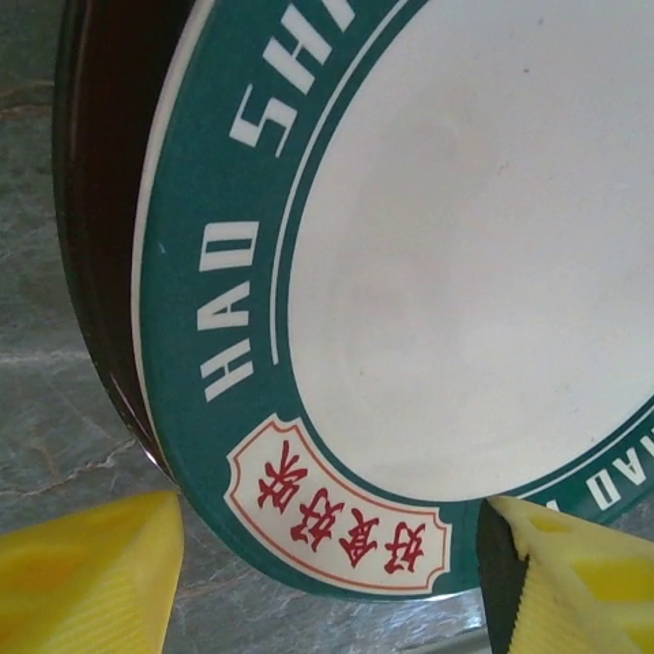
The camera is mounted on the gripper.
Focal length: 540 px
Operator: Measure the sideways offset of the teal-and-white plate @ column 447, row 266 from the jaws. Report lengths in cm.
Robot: Right by 2.5cm
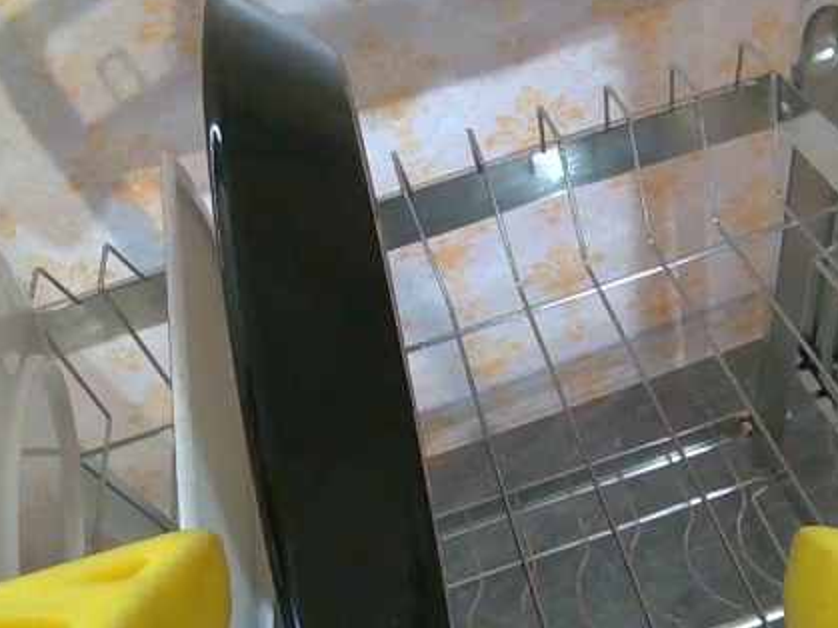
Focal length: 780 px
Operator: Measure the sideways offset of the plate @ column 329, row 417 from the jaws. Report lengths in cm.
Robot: Left by 2.7cm
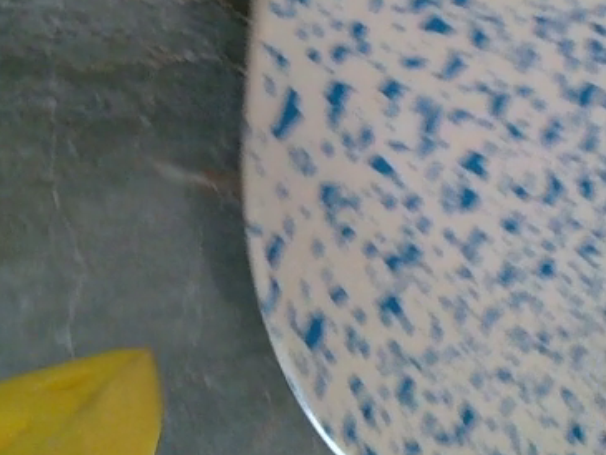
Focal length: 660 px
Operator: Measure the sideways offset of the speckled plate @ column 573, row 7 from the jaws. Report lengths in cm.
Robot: Right by 4.4cm
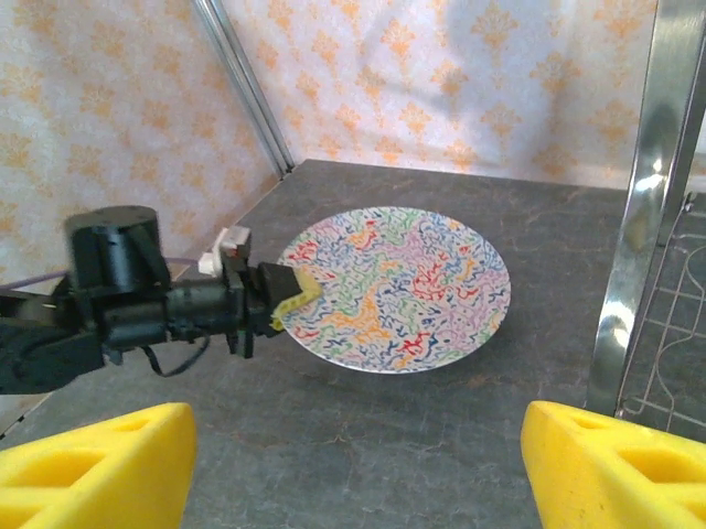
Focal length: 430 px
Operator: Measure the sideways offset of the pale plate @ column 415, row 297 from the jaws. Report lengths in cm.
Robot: Right by 5.9cm
